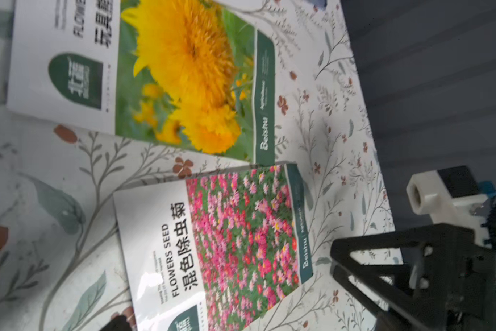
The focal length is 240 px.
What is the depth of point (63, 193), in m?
0.117
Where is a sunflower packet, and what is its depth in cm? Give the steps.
Position in the image: (136, 61)
Edge pixels: (13, 27), (274, 80)
Size in pixels = sqrt((274 - 13)^2 + (80 - 27)^2) = 266 px
Physical size: about 17.5 cm
Depth = focal length * physical size / size in pixels = 240 * 17.5 / 266 = 15.8 cm
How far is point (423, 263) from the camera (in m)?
0.163
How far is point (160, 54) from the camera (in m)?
0.155
